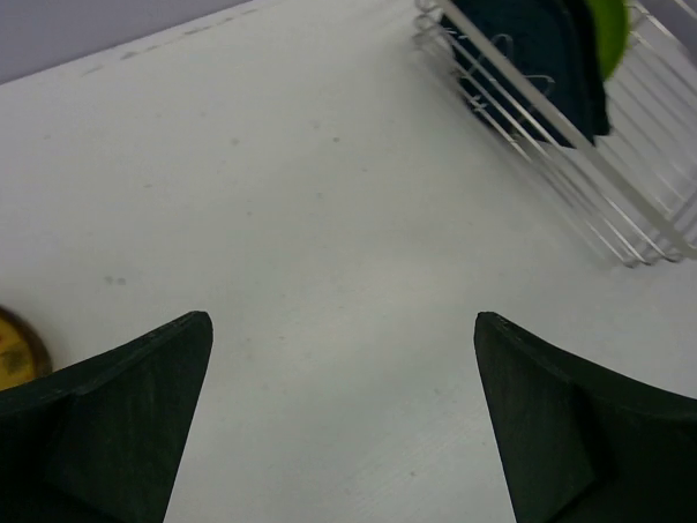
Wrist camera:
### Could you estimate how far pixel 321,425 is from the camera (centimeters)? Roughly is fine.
About 40 centimeters.

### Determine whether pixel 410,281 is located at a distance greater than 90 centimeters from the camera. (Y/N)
N.

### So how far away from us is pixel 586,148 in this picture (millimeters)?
About 423 millimeters.

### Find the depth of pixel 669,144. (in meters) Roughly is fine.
About 0.57 meters.

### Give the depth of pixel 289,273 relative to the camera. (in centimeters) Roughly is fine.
About 44 centimeters.

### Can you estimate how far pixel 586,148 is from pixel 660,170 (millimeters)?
About 215 millimeters.

